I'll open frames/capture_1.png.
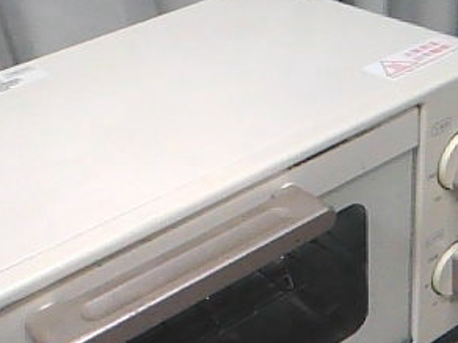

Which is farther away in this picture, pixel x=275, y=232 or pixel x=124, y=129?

Pixel x=124, y=129

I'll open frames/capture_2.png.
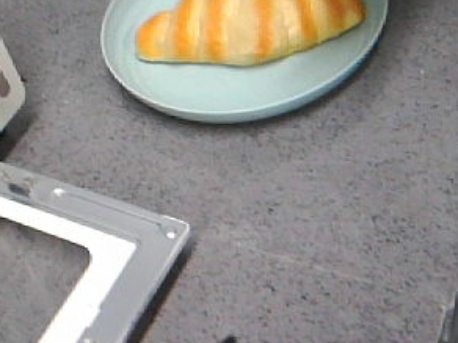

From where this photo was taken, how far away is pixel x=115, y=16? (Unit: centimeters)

56.8 centimetres

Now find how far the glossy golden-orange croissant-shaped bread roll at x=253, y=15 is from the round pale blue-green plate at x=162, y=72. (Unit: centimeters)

7.8 centimetres

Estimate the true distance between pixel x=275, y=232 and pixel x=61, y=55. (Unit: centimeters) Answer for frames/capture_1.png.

21.0 centimetres

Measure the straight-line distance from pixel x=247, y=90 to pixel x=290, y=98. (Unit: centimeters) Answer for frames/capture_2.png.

4.2 centimetres

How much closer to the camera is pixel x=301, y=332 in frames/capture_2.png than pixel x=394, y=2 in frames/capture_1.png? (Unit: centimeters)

50.5 centimetres

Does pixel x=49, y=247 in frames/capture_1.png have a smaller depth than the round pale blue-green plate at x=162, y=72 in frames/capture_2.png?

Yes

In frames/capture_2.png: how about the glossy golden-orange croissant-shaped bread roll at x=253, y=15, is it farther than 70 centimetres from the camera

No

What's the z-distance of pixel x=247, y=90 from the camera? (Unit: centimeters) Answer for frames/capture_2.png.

51.9 centimetres

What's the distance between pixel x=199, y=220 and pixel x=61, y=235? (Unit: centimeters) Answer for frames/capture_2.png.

8.4 centimetres

